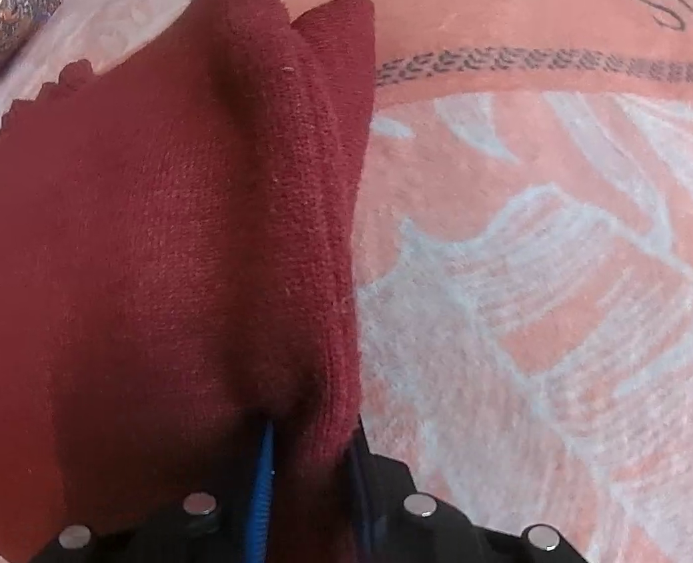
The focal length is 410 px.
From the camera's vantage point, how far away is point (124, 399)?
0.13 meters

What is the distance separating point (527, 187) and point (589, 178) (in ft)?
0.08

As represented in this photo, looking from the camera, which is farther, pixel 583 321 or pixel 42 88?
pixel 42 88

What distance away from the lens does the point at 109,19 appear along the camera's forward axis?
284 mm

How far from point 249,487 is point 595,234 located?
0.13 metres

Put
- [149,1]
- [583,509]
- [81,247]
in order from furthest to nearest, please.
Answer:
[149,1], [81,247], [583,509]

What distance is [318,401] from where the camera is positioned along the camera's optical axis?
4.07 inches

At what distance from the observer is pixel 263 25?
127 millimetres

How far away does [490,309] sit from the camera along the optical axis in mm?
121

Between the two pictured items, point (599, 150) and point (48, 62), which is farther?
point (48, 62)

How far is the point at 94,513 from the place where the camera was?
0.12 metres

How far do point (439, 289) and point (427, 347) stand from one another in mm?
19

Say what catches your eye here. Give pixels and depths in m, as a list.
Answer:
- pink leaf-patterned blanket (608, 306): 0.111 m

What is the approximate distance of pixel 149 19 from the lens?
0.25 meters

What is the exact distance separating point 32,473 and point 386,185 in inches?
7.93

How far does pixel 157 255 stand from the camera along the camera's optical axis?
0.14 m

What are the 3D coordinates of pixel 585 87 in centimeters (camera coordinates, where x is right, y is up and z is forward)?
(10.0, 8.2, 13.6)

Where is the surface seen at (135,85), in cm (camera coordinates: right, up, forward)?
(-11.0, 11.1, 18.5)
